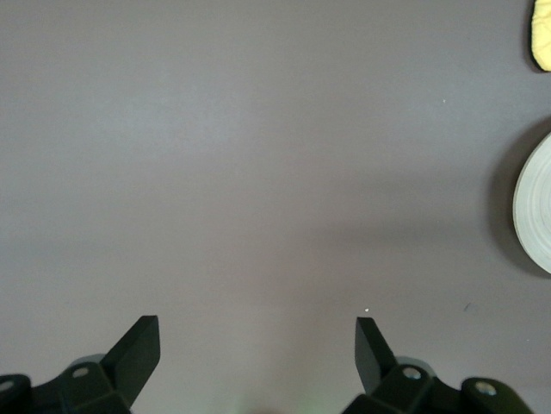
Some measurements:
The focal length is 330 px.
the spot at <310, 40> depth from viewpoint:
54.1 cm
the spot at <455, 377> camera distance:
65.3 cm
camera proximity the spot at <466, 74> vs the spot at <263, 343>:
The spot at <466, 74>
